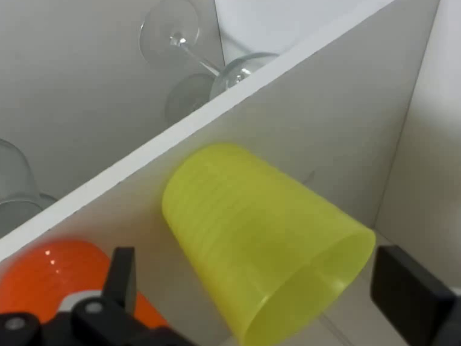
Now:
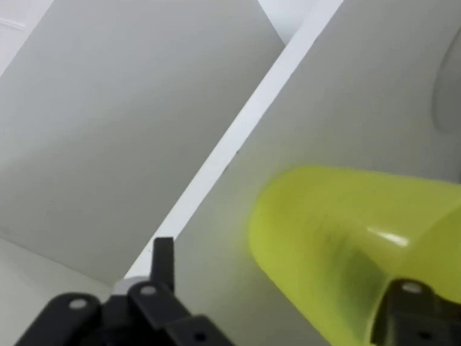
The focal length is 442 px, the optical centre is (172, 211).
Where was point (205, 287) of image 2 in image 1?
out of view
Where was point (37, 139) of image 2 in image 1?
out of view
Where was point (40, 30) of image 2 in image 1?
out of view
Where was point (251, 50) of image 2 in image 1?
out of view
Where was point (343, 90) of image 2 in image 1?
out of view
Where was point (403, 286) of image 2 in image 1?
on the gripper
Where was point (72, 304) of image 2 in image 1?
on the gripper
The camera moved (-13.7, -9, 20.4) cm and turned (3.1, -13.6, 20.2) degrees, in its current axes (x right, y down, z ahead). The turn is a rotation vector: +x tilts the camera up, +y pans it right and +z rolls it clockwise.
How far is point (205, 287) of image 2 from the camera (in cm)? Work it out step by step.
In image 1: out of view, so can't triangulate
Depth ~ 21.2 cm
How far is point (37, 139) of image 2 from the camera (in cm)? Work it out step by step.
In image 1: out of view, so can't triangulate
Depth ~ 40.3 cm
